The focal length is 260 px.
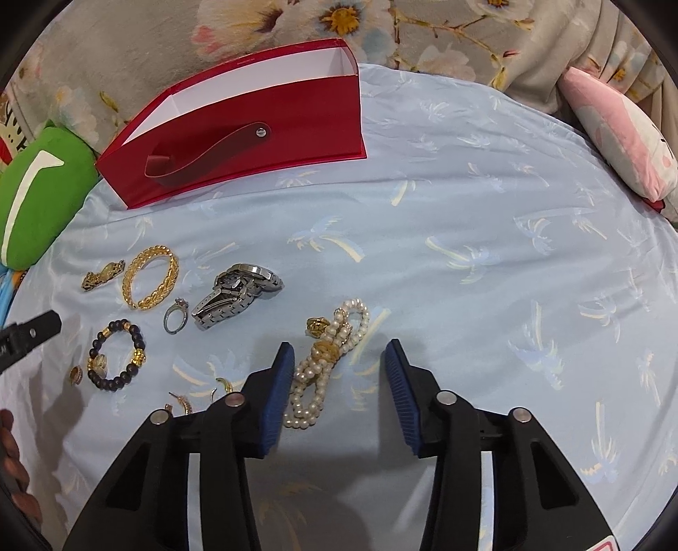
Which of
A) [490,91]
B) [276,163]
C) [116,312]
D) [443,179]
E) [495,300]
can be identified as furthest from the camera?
[490,91]

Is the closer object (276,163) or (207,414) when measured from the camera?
(207,414)

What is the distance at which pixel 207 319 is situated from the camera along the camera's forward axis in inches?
5.47

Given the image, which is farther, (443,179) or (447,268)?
(443,179)

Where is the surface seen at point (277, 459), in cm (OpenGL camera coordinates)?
(-2.9, -7.9, -9.8)

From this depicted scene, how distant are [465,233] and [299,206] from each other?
12.7 cm

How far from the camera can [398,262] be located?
160mm

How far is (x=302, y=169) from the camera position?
9.45 inches

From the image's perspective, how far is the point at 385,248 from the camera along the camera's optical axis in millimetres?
168

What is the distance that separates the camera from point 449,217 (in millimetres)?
183

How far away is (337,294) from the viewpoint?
0.150 m

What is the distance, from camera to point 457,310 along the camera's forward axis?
0.136m

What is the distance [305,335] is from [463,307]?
0.089 metres

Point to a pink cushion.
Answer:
(623, 136)

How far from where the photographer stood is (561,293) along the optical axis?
13.3 cm

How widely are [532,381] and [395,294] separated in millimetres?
93

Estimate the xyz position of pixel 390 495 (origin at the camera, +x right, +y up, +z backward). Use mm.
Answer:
(21, -90, -84)

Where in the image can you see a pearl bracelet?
(326, 365)

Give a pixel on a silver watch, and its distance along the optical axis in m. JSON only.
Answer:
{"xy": [237, 295], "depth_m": 0.146}

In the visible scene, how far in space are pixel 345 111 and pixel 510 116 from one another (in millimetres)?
346
